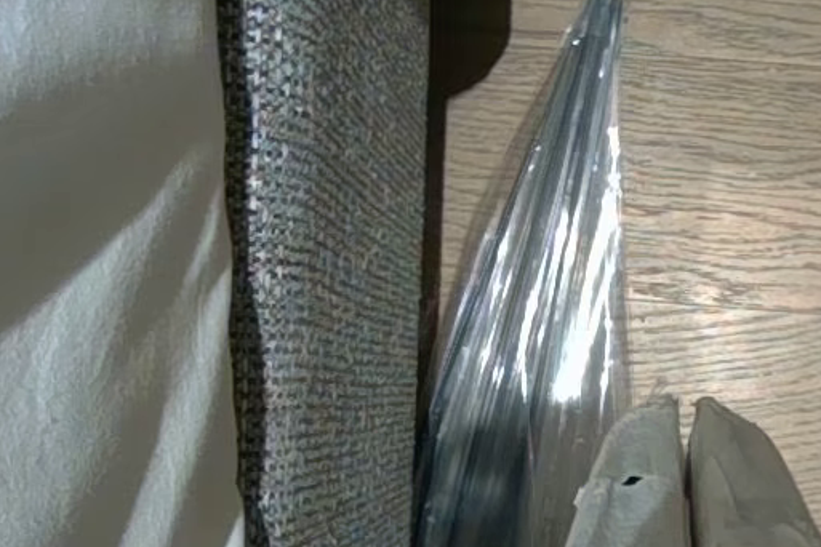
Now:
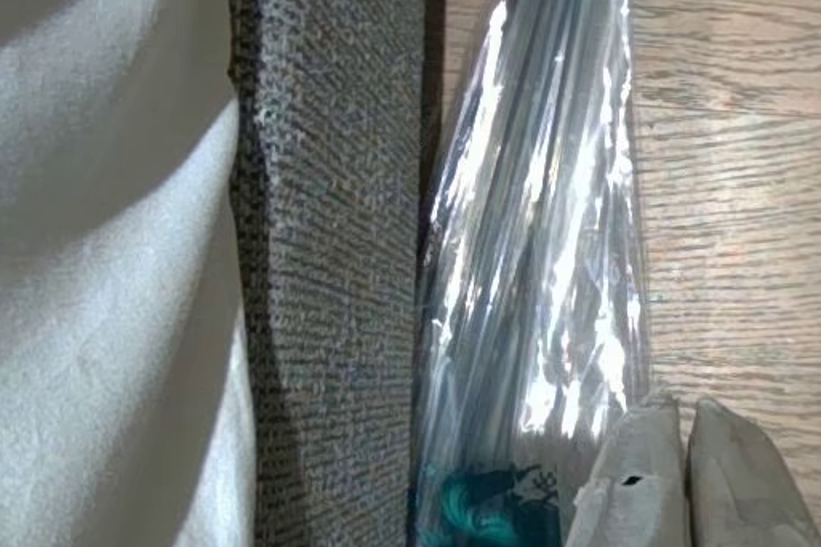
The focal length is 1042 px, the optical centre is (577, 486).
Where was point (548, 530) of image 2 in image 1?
out of view
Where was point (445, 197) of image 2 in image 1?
[442, 397]
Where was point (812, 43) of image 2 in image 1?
[799, 242]
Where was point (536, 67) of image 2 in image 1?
[531, 271]
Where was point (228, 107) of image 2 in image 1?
[241, 542]
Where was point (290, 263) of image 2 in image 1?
out of view
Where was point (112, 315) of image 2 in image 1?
out of view
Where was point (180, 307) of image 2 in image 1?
out of view
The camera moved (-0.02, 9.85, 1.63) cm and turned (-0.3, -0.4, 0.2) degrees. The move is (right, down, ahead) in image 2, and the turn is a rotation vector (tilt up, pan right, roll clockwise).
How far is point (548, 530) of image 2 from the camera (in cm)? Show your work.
In image 1: out of view, so can't triangulate
Estimated depth ≈ 48.9 cm
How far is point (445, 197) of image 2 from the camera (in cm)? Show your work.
In image 1: (442, 397)
Lens distortion: small
With the camera's turn undone = (442, 397) rotated by (0.3, 0.4, -0.2) degrees = (449, 392)
Disparity in y = 392 − 197 = 195 px
Pixels from centre = 392 − 486 = -94 px
Depth = (focal length × move down − pixels from centre × move ahead) ÷ disparity = (1042 × 9.85 − (-94) × 1.63) ÷ 195 = (10263.7 − (-153.22)) ÷ 195 = 10416.92 ÷ 195 = 53.4 cm
